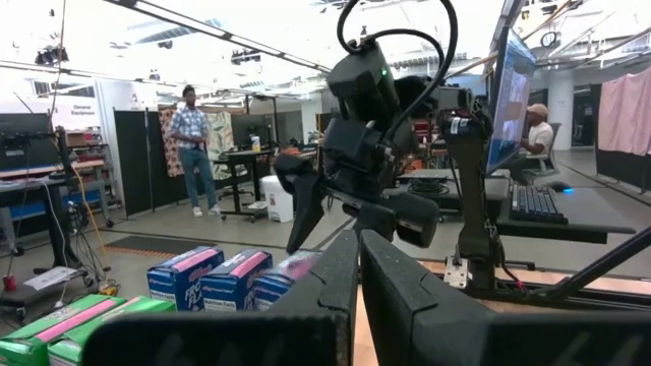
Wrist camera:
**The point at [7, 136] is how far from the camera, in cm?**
About 244.9 cm

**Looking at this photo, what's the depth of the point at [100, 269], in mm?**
About 3172 mm

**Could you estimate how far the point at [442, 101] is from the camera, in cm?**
About 49.3 cm

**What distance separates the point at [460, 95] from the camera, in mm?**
About 525 mm

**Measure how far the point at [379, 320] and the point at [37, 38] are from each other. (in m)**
About 5.897 m

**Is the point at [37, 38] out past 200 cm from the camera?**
Yes

